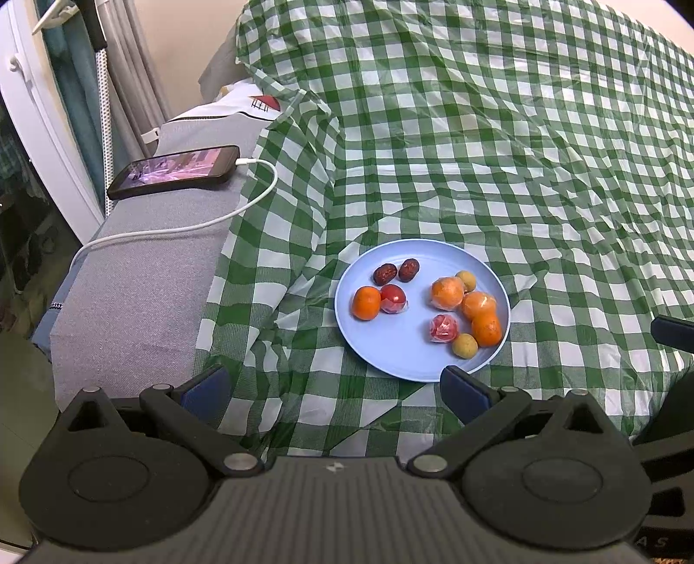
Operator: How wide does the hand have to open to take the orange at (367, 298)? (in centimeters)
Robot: ~3.0 centimeters.
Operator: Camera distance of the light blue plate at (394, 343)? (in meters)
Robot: ~0.337 meters.
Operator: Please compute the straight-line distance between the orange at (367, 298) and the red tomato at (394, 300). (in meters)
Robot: ~0.030 meters.
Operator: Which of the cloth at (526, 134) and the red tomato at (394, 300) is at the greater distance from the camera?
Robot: The cloth.
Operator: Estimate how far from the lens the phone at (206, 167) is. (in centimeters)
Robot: ~31.3 centimeters.
